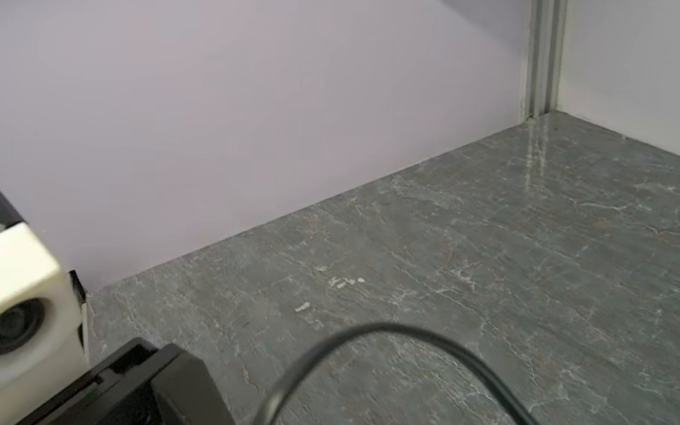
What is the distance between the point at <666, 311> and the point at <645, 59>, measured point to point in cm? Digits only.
34
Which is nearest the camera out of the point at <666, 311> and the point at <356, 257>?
point at <666, 311>
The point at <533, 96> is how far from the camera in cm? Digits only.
84
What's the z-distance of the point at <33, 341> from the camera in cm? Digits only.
12
